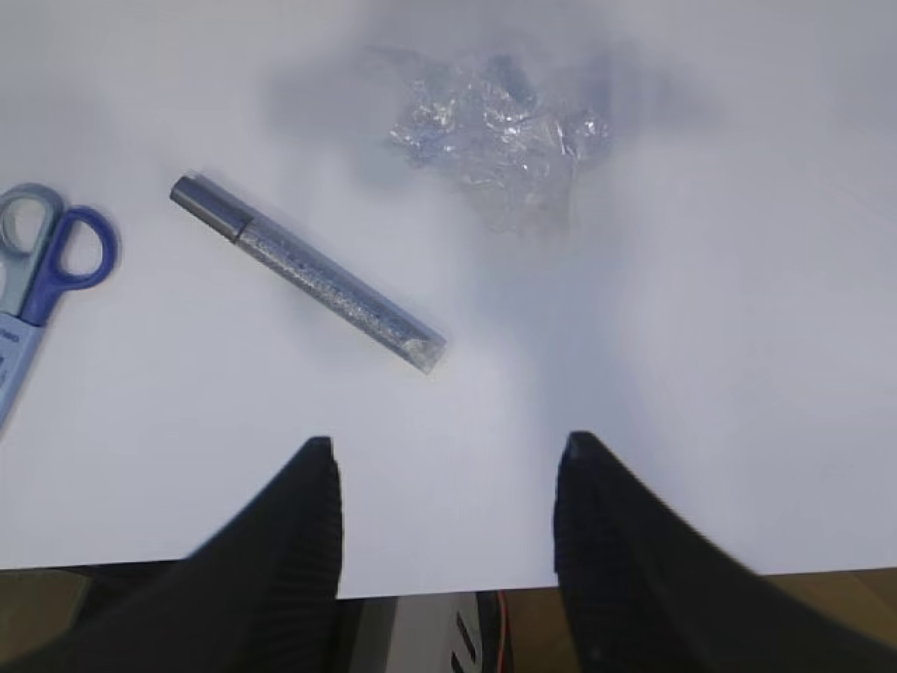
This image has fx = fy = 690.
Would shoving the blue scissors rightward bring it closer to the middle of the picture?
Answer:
yes
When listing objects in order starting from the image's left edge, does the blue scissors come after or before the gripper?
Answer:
before
